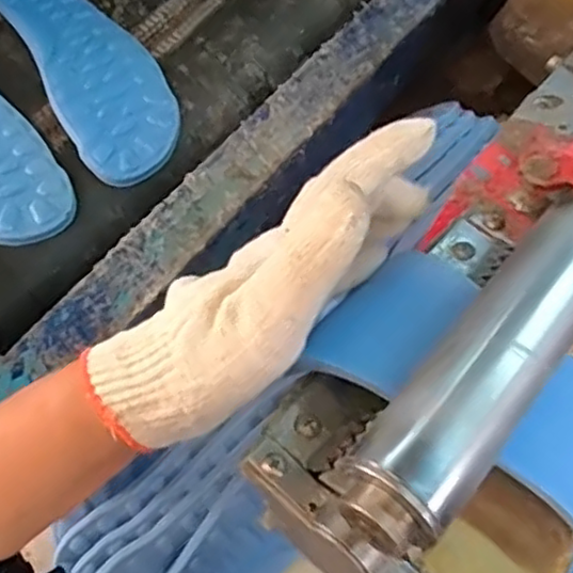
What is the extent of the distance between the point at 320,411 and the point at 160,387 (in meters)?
0.077

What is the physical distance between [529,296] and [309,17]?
0.363 metres

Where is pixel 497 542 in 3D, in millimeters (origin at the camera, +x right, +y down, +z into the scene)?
(80, 99, 287)

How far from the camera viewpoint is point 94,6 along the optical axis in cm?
52.4

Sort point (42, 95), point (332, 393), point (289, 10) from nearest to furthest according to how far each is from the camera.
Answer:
point (332, 393), point (42, 95), point (289, 10)

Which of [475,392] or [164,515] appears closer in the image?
[475,392]

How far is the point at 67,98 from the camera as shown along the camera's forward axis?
0.474 meters

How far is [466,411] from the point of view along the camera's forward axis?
0.840ft

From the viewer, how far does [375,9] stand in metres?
0.551

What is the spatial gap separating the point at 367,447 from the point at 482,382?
5.0 cm

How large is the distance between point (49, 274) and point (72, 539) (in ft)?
0.544

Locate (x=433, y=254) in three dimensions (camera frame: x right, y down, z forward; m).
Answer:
(0.070, -0.016, 0.347)

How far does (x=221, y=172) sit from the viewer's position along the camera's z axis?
18.32 inches

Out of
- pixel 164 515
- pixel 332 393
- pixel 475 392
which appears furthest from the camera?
pixel 164 515

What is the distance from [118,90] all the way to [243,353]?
309 mm

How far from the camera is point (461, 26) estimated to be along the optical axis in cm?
69.6

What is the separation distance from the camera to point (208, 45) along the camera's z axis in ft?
1.719

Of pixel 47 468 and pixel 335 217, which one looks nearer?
pixel 335 217

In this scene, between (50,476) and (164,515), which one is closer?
(50,476)

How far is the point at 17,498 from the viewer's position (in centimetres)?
27.4

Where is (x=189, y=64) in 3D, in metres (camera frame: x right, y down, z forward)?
(-0.074, -0.168, 0.514)

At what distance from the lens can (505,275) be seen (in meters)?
0.289

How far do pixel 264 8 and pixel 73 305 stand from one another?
29.5cm
